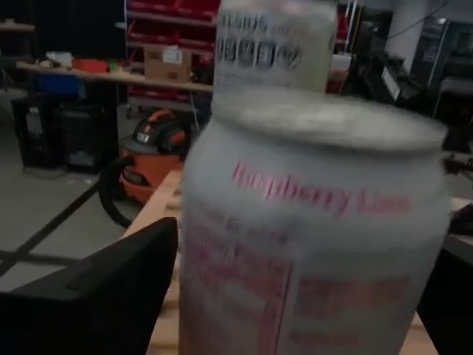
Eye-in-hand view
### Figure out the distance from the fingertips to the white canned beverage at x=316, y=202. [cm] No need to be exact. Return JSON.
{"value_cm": 6}

